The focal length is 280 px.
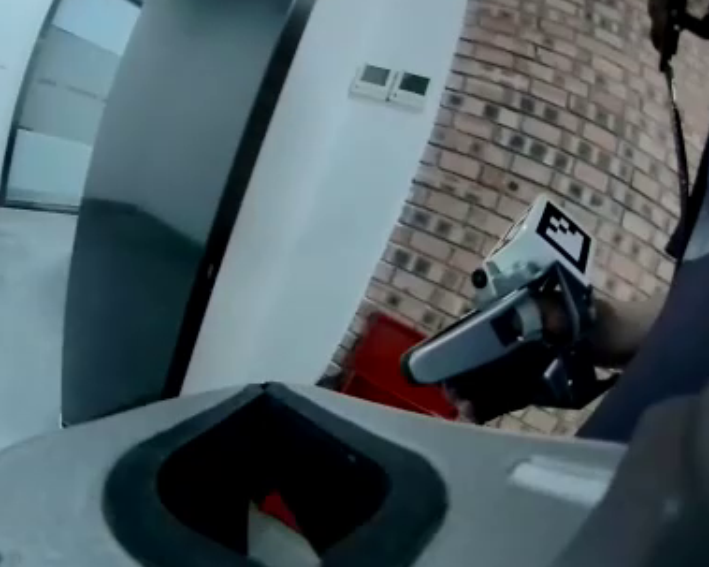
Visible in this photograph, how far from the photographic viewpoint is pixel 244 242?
0.492 meters

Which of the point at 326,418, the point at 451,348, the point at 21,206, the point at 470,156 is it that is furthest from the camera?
the point at 21,206

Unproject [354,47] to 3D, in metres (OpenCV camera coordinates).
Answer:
(0.034, -0.535, 0.534)

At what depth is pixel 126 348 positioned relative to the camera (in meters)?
0.440

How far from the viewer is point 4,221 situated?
3.694 ft

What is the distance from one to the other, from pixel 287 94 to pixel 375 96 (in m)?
0.299

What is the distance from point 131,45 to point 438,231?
0.896m

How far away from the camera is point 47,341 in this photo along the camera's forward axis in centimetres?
80.0

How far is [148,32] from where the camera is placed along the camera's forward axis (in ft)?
1.068

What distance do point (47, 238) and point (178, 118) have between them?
93.76 inches

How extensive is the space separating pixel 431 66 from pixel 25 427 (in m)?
1.712

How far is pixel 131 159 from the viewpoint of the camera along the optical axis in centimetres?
37.3

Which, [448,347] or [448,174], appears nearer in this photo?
[448,347]

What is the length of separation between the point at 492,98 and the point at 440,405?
2.969 feet

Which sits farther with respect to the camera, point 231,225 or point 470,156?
point 470,156

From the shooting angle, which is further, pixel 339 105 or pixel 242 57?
pixel 339 105

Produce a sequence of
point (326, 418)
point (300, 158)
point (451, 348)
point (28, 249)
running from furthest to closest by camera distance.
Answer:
point (28, 249) > point (300, 158) > point (451, 348) > point (326, 418)

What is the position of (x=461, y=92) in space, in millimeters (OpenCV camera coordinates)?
(346, -540, 743)

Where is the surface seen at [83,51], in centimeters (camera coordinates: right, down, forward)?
(-241.6, -223.2, 129.7)

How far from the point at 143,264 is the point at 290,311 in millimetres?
424

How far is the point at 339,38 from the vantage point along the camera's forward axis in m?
0.460

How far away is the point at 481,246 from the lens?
800 millimetres

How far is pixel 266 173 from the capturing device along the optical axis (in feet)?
1.485
